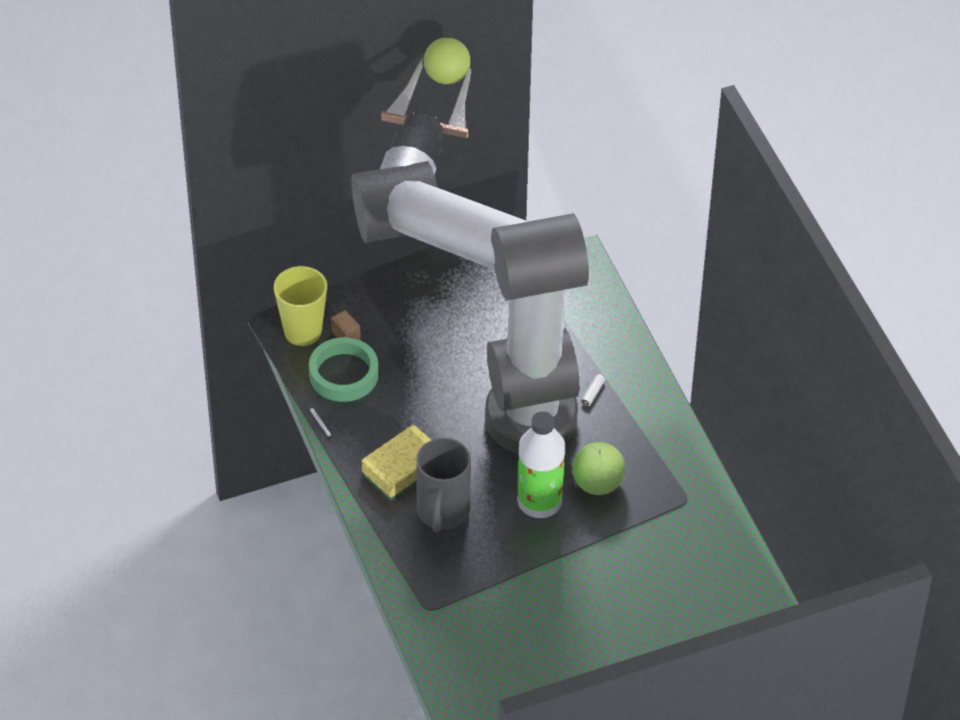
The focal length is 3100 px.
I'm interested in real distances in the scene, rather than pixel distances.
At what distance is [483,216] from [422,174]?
213mm

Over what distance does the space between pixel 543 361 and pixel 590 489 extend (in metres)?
0.192

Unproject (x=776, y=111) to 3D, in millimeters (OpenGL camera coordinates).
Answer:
(552, 462, -5760)

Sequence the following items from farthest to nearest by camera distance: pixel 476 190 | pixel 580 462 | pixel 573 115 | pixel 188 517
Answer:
pixel 573 115 → pixel 188 517 → pixel 476 190 → pixel 580 462

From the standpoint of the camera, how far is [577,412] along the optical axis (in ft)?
14.057

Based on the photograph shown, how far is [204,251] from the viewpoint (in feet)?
15.402

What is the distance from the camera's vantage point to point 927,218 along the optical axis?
559.5 cm

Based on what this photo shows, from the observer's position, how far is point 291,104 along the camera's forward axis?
14.842 ft

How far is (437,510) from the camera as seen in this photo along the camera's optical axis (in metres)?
4.110

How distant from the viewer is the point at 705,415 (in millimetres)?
4912

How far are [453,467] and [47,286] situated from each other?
1497 millimetres

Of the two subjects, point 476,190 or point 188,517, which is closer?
point 476,190

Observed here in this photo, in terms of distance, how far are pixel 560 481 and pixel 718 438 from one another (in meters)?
0.762

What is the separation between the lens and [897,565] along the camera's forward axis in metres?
4.272

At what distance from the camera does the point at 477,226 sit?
4086 mm

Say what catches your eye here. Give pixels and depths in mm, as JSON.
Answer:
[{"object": "battery", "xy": [592, 390], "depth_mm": 4330}]

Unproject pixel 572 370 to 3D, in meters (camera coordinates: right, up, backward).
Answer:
(0.125, -0.014, -4.188)

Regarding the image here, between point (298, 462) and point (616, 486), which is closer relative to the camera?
point (616, 486)
